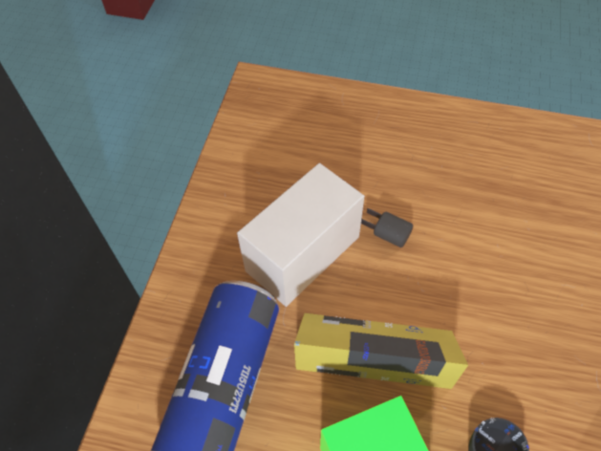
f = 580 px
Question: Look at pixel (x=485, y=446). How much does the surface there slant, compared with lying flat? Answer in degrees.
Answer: 0

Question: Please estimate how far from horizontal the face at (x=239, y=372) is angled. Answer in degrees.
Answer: 41

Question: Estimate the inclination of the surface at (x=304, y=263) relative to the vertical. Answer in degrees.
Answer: 0

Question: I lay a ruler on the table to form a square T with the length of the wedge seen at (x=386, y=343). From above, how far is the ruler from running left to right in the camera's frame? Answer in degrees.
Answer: 80

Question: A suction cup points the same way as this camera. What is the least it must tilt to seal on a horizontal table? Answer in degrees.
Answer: 33

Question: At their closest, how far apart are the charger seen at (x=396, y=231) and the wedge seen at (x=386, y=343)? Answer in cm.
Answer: 6.9

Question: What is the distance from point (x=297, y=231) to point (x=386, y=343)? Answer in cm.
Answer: 10.6

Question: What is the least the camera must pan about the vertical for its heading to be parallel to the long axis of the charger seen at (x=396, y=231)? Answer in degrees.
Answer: 58

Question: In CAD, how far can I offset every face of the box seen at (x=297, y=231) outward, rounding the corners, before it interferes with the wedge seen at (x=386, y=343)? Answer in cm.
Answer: 1.5

